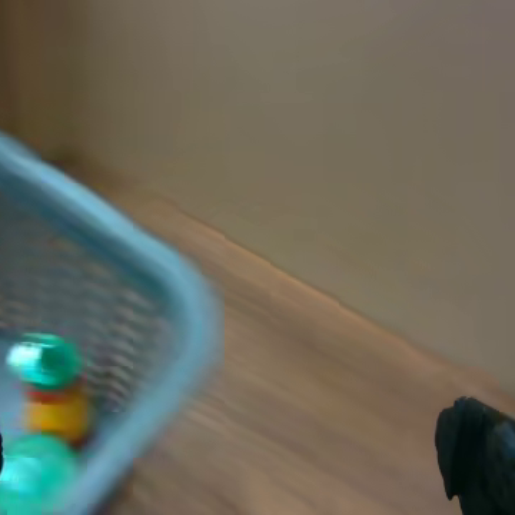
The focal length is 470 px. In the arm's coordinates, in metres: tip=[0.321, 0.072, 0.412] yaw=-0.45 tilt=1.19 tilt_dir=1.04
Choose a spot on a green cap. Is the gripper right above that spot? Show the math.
Green cap: at (45, 362)
Where the gripper would land: below the picture
Gap right in the picture ≈ -0.087 m
Gap up in the picture ≈ 0.134 m
Picture right, in the arm's axes = (cos(yaw), sin(yaw)) = (cos(-0.45), sin(-0.45)) = (0.900, -0.435)
Picture up, in the arm's axes = (-sin(yaw), cos(yaw)) = (0.435, 0.900)
Move = gap right × picture right + gap up × picture up = -0.087 × (0.900, -0.435) + 0.134 × (0.435, 0.900) = (-0.020, 0.158) m
Goal = tip + move = (0.321, 0.072) + (-0.020, 0.158) = (0.301, 0.230) m
Distance to move = √((-0.020)² + 0.158²) = 0.159 m
Lined up (within 0.02 m)? 0.159 ≥ 0.02, so no
